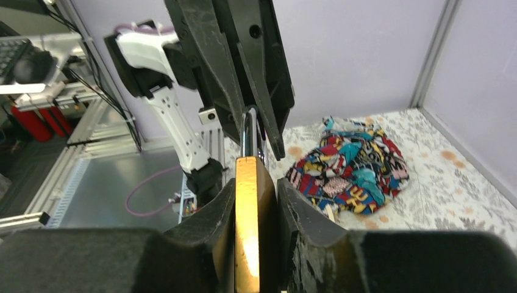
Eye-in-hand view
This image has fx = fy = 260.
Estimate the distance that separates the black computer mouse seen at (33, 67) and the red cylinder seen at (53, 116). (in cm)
203.8 centimeters
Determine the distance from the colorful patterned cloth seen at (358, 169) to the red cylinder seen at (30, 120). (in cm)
282.9 centimeters
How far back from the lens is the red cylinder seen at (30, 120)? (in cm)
231.0 centimeters
